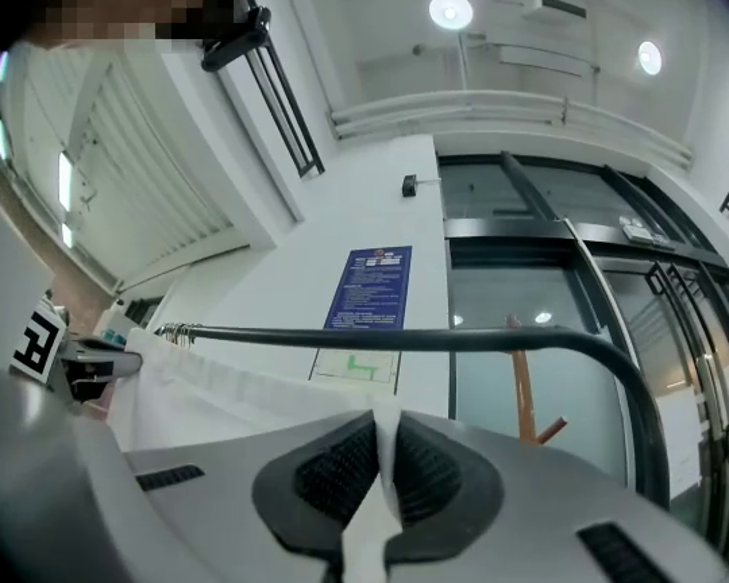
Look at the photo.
Depth check: which is nearer the camera, the point at column 330, row 130 or the point at column 227, row 220?
[1] the point at column 227, row 220
[2] the point at column 330, row 130
Answer:
1
Depth check: which is nearer the camera, the point at column 330, row 219 or the point at column 446, row 128?
[1] the point at column 330, row 219
[2] the point at column 446, row 128
Answer:
1
Depth check: which is nearer the camera, the point at column 365, row 150 or the point at column 285, row 302?
[1] the point at column 285, row 302
[2] the point at column 365, row 150
Answer:
1
